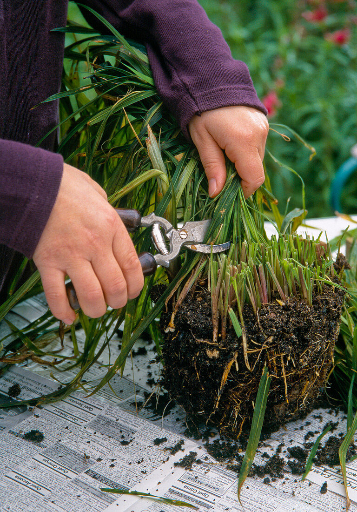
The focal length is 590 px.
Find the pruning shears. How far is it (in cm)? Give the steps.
Position in the image: (161, 241)
Opposite edges: (66, 285), (208, 226)
Span in pixels = √((208 - 66)² + (285 - 226)²) = 154 px
Real span ≈ 16.7 cm
Distance = focal length · real span / span in pixels = 590 · 16.7 / 154 = 64.0 cm
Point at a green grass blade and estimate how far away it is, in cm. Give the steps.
Position in the image: (255, 428)
Opposite edges: (241, 504), (265, 366)
Span in pixels = √((265 - 241)² + (504 - 366)²) = 140 px
Real span ≈ 14.6 cm
Distance = focal length · real span / span in pixels = 590 · 14.6 / 140 = 61.5 cm
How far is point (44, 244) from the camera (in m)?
0.547
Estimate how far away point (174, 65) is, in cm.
68.2
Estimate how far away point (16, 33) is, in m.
0.662
